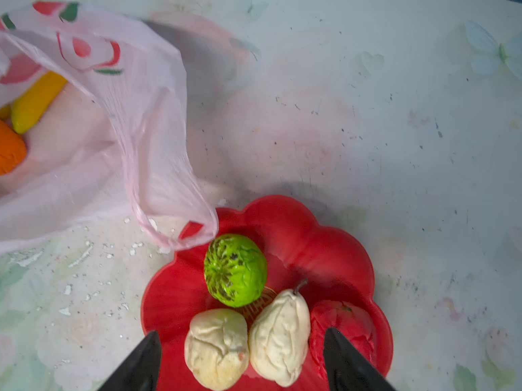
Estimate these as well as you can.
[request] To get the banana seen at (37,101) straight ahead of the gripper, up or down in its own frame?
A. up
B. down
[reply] A.
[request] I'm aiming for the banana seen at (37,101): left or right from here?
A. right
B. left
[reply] B.
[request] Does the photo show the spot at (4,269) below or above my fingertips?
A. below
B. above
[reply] B.
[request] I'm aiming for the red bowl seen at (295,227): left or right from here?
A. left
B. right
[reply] B.
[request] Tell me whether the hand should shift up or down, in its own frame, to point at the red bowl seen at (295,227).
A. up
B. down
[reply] B.
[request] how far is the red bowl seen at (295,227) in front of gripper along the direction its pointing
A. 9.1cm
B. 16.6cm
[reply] B.
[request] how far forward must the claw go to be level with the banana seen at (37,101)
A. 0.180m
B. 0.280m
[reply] B.
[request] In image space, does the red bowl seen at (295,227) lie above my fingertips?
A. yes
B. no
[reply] A.
